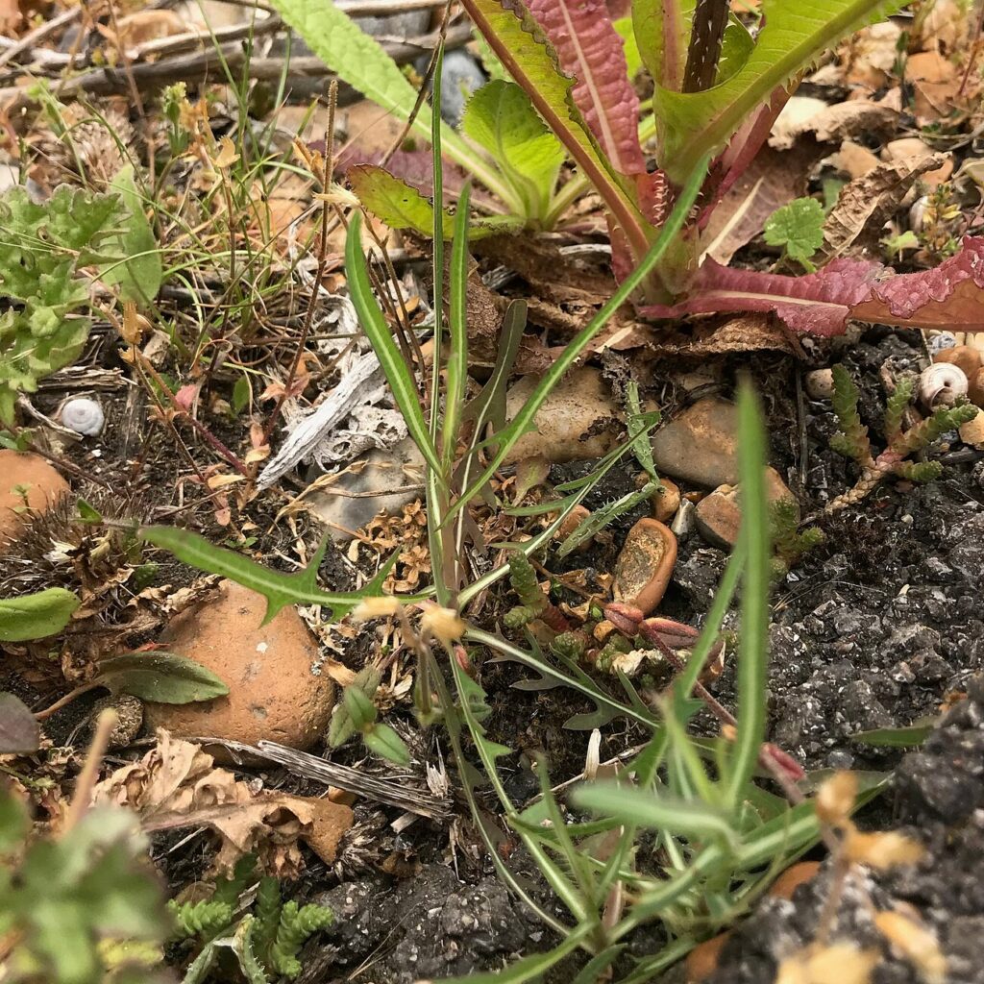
Depth reading at the green leafy plant at [893, 433]? approximately 0.319 metres
Which object, the smooth brown pebble at [249, 673] or the narrow green leaf at [750, 596], has more distance to the camera? the smooth brown pebble
Camera-to-hairy green leaf at [516, 142] range? approximately 0.346 metres
Looking at this photo, is the spot at pixel [598, 255] or the dry brown leaf at [224, 807] farther from where the picture was taken? the spot at pixel [598, 255]
I'd like the distance from the camera to the spot at pixel [621, 580]. approximately 0.316 metres
Depth reading at the spot at pixel [321, 511]? approximately 0.343 metres
How far is the spot at pixel [442, 793] from where the picture was taken? approximately 0.293 metres
